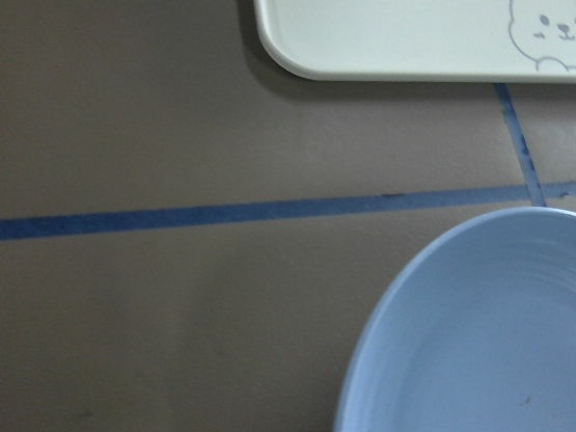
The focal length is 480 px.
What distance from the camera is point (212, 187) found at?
0.24 metres

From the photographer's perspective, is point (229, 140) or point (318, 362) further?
point (229, 140)

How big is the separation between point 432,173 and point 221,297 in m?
0.14

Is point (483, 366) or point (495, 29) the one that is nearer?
point (483, 366)

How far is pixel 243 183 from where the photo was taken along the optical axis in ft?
0.81

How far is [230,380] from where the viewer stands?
0.707 feet

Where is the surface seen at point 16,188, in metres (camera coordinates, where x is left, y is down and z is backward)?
(0.124, -0.013, -0.223)

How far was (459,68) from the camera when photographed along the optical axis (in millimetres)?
307

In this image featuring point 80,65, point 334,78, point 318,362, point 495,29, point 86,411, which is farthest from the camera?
point 495,29

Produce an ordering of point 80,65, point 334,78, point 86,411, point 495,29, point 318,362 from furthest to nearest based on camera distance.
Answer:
point 495,29 → point 334,78 → point 80,65 → point 318,362 → point 86,411

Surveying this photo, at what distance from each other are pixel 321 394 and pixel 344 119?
14.9cm

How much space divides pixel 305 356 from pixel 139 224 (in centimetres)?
10.0

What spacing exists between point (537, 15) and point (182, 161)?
0.914 ft

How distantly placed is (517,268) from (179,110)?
7.16 inches

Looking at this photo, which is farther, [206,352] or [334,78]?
[334,78]

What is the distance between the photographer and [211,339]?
21.9 centimetres

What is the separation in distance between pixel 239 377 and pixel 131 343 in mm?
50

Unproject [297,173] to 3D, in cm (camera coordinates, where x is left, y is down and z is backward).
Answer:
(-0.5, -2.2, -25.8)

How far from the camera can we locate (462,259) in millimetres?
200

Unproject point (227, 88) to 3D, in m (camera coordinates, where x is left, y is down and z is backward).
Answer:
(0.033, -0.069, -0.264)

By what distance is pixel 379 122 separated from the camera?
282 millimetres

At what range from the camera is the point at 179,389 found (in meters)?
0.21

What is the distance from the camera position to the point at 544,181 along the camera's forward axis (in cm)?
29.9
